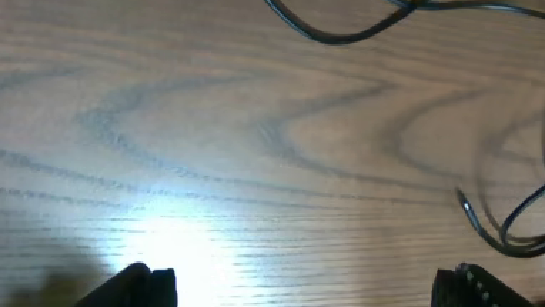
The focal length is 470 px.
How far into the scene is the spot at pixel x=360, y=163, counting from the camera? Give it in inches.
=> Looks like 13.9 in.
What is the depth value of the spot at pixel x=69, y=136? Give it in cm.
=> 30.2 cm.
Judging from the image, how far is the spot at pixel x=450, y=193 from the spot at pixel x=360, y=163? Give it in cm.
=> I get 8.7 cm.
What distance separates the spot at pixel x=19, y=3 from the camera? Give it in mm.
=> About 281 mm.
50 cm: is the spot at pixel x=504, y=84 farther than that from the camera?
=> No
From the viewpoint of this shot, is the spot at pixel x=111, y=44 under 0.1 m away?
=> No
